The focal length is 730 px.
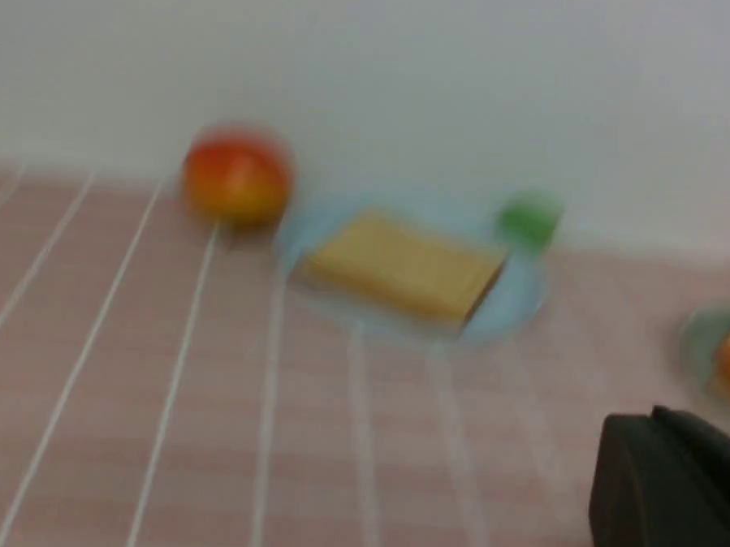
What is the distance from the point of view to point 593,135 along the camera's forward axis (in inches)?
22.96

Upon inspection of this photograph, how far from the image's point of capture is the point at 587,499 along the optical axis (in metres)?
0.345

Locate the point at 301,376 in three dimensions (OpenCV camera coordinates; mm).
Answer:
(-33, 54, 382)

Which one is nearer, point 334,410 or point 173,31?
point 334,410

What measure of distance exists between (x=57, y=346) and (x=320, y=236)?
0.641 feet

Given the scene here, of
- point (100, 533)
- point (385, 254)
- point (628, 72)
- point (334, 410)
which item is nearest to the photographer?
point (100, 533)

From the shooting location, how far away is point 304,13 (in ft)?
1.693

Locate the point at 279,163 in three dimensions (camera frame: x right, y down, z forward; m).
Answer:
(-0.060, -0.078, 0.518)

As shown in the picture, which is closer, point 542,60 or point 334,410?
point 334,410

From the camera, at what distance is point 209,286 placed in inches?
17.23

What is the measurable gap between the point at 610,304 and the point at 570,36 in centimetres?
19.7

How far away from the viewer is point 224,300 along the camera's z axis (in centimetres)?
42.7

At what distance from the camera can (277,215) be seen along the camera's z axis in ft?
1.698

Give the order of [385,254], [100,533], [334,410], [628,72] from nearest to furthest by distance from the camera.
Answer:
[100,533]
[334,410]
[385,254]
[628,72]

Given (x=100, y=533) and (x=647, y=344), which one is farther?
(x=647, y=344)

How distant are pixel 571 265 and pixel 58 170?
15.09 inches

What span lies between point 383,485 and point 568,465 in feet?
0.326

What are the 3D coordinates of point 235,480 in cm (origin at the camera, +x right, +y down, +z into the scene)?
(-5.6, 8.9, 31.3)

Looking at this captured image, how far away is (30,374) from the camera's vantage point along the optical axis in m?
0.344

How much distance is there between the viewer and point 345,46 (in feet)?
1.744

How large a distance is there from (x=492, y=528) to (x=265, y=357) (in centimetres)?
14.5

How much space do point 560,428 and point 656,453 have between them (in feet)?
0.981

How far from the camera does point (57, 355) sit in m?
0.359
